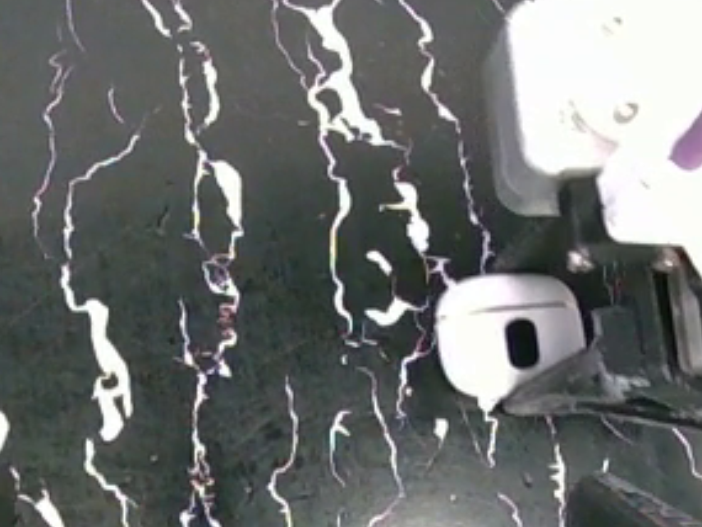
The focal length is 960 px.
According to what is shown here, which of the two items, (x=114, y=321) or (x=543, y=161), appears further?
(x=114, y=321)

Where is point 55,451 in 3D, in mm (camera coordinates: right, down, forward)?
(-107, 68, 337)

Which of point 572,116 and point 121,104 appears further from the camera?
point 121,104

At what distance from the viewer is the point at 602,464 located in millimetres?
365

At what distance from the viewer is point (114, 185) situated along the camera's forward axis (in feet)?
1.21

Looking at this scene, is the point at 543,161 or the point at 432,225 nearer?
the point at 543,161

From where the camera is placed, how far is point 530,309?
354mm

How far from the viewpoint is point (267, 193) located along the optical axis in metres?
0.38

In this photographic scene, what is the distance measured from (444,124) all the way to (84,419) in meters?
0.18

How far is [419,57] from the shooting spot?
403 millimetres

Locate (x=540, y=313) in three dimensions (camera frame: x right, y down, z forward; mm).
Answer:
(69, 19, 354)

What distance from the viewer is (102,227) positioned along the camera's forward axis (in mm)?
364

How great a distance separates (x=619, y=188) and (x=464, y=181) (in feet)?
0.64

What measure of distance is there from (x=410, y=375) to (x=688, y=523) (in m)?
0.25

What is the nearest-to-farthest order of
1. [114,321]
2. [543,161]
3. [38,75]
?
[543,161] < [114,321] < [38,75]

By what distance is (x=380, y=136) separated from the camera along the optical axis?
39.0 cm

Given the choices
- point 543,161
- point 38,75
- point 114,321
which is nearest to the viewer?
point 543,161

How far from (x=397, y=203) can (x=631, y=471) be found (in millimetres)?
137

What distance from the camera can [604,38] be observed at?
20.8 centimetres

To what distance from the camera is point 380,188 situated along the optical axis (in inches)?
15.12

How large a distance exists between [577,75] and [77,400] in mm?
220

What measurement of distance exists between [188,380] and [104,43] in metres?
0.14

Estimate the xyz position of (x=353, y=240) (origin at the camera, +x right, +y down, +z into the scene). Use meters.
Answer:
(0.001, -0.008, 0.376)
